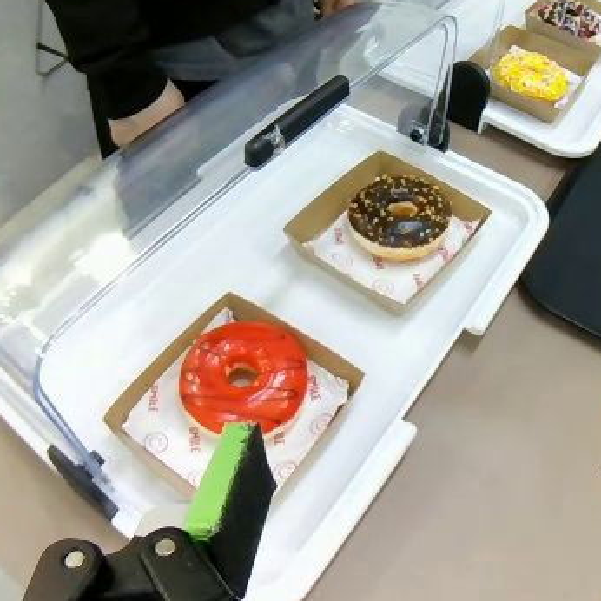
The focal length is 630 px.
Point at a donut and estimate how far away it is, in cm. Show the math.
Location: (244, 374)
Edge pixels: (181, 374), (308, 379)
Apparent size = √((308 − 181)² + (379 − 374)²) = 127 px
Real size ≈ 9.2 cm
Distance = focal length × real size / apparent size = 630 × 9.2 / 127 = 45.6 cm
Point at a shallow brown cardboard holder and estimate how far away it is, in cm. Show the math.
Location: (317, 217)
Edge pixels: (327, 189), (452, 268)
Apparent size = √((452 − 327)² + (268 − 189)²) = 148 px
Real size ≈ 13.4 cm
Distance = focal length × real size / apparent size = 630 × 13.4 / 148 = 57.0 cm
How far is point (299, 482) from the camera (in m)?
0.413
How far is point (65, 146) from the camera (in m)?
1.827
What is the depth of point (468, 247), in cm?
56.1
